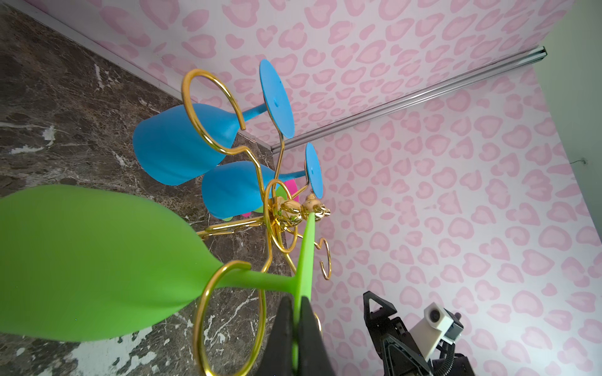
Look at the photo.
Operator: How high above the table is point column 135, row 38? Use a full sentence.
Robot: Measured up from the table, point column 135, row 38 is at 4.0 centimetres.
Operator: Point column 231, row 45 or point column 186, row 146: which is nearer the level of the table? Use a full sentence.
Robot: The one that's lower is point column 231, row 45.
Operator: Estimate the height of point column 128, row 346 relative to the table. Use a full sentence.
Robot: Measured up from the table, point column 128, row 346 is at 0.0 centimetres.
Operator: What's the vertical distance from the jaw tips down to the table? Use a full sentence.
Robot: The tool tip's height over the table is 33.5 centimetres.
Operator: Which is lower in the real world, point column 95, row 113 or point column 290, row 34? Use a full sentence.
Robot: Of point column 95, row 113 and point column 290, row 34, point column 95, row 113 is lower.
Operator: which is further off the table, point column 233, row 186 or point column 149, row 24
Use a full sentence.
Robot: The one that's higher is point column 233, row 186.
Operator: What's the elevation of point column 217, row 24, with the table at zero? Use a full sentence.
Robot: Measured up from the table, point column 217, row 24 is at 17.8 centimetres.
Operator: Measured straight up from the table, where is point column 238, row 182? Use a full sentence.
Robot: Point column 238, row 182 is 20.6 centimetres above the table.
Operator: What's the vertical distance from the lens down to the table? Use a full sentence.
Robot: The lens's height over the table is 38.1 centimetres.
